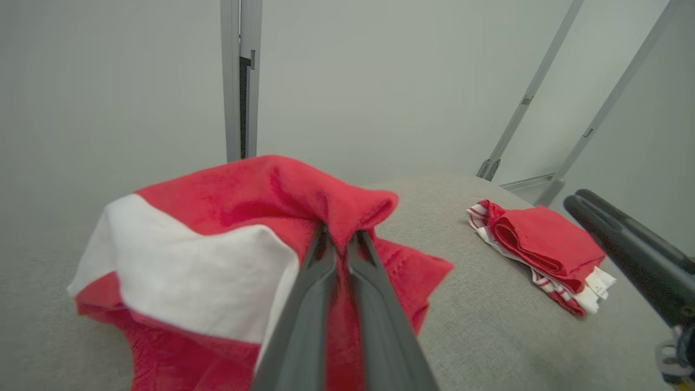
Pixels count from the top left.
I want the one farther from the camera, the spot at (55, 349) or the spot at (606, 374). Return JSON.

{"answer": "spot at (606, 374)"}

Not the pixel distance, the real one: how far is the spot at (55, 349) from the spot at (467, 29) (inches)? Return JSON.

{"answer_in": 37.4}

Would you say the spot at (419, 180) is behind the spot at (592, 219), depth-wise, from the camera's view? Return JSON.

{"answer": true}

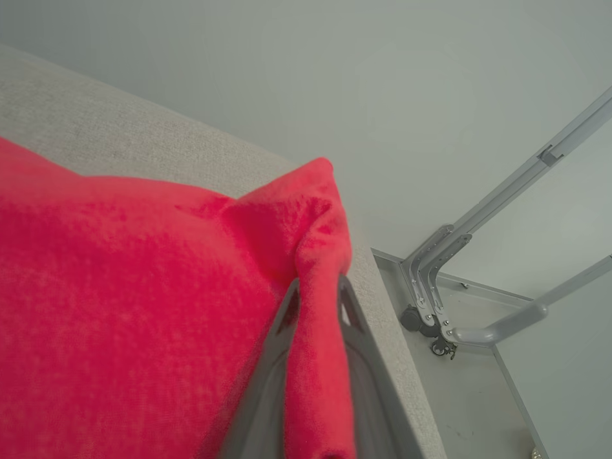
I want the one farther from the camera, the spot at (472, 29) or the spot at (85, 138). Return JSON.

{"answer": "spot at (472, 29)"}

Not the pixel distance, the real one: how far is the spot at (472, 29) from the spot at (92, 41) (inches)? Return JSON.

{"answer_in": 23.1}

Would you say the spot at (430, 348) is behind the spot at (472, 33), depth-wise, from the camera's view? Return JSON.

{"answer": true}

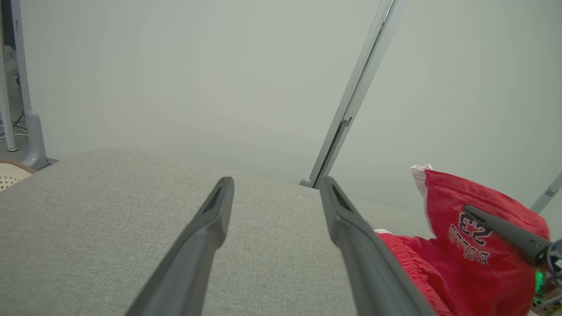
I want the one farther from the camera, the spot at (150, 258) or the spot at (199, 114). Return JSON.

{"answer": "spot at (199, 114)"}

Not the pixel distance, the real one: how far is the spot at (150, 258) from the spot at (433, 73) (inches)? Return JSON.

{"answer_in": 34.4}

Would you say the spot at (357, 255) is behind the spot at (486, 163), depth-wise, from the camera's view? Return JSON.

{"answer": false}

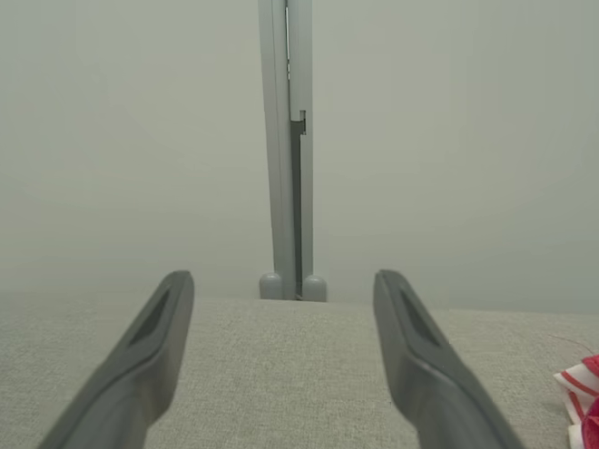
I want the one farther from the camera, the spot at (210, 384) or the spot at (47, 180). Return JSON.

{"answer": "spot at (47, 180)"}

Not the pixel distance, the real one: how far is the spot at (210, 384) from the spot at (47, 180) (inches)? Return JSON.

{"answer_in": 23.7}

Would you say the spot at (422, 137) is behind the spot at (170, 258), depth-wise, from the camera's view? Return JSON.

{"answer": false}

